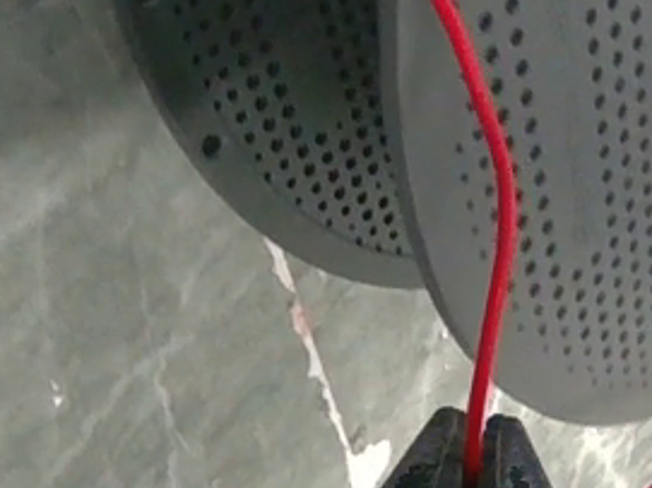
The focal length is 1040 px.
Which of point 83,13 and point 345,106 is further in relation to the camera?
point 345,106

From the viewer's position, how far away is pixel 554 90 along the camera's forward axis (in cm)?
13.8

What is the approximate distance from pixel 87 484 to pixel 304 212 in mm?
66

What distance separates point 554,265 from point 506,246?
0.111ft

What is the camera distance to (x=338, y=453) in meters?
0.25

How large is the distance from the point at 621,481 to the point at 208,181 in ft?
0.77

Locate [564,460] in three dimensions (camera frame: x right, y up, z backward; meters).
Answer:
(0.077, -0.071, -0.328)

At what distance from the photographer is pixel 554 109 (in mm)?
139

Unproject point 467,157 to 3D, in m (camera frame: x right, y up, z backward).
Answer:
(0.018, 0.011, -0.132)

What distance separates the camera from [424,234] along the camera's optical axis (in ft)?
0.44

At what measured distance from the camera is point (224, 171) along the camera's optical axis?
0.19m

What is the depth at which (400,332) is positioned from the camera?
24.9 cm

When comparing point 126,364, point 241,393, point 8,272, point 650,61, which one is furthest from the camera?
point 241,393

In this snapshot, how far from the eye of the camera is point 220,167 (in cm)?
19.3

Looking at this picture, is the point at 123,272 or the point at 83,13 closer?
the point at 83,13

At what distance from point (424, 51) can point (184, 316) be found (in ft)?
0.33

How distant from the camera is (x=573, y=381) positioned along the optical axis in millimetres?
172
